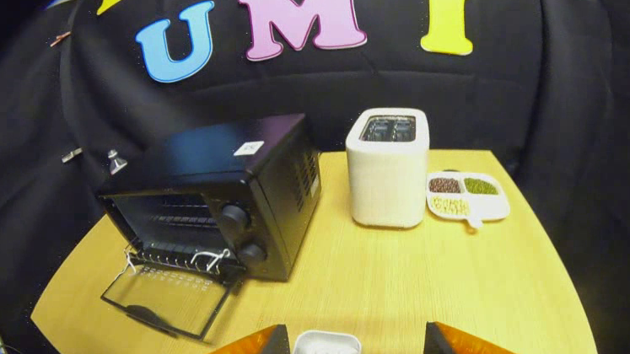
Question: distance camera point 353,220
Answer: 17.7 inches

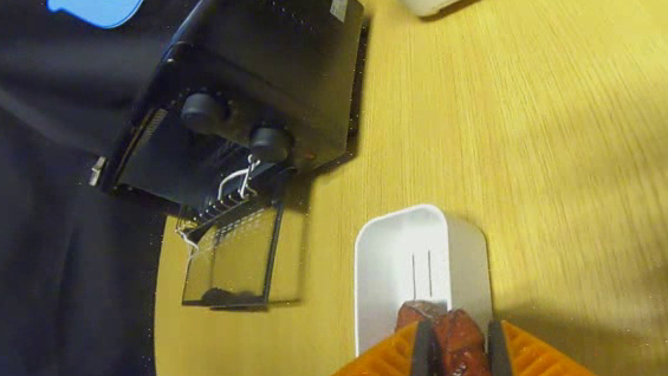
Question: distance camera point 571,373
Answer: 3.4 inches

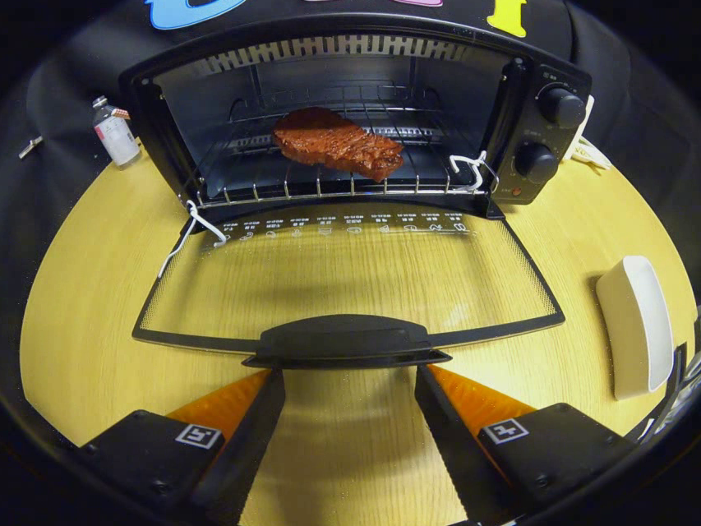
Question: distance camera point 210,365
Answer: 5.9 inches

